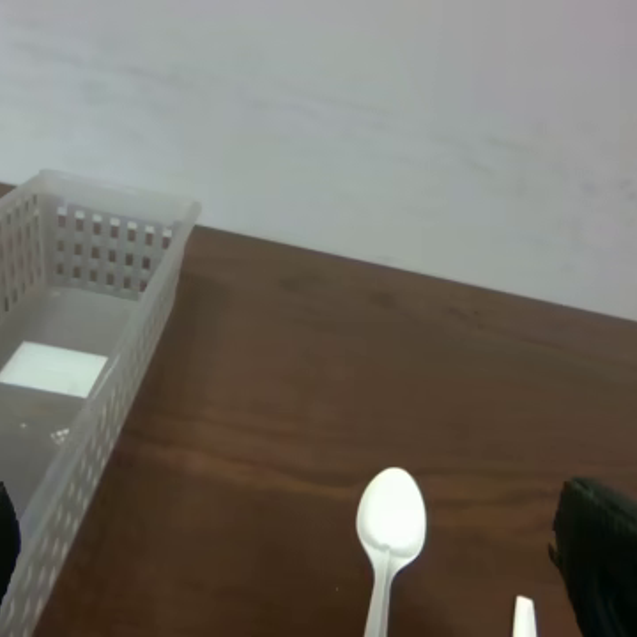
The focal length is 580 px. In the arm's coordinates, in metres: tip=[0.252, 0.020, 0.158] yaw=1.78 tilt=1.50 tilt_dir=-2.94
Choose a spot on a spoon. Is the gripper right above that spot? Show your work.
Spoon: pixel (391, 506)
Where the gripper would land: below the picture
Error right in the picture: about 0.093 m
Error up in the picture: about 0.164 m
Picture right, in the arm's axes = (cos(yaw), sin(yaw)) = (cos(1.78), sin(1.78)) = (-0.208, 0.978)
Picture up, in the arm's axes = (-sin(yaw), cos(yaw)) = (-0.978, -0.208)
Move = error right * picture right + error up * picture up = 0.093 * (-0.208, 0.978) + 0.164 * (-0.978, -0.208) = (-0.180, 0.057) m
New position = tip + move = (0.252, 0.020) + (-0.180, 0.057) = (0.072, 0.077) m
Length of the move = sqrt((-0.180)^2 + 0.057^2) = 0.189 m
Lined up (within 0.02 m)? 0.189 >= 0.02, so no
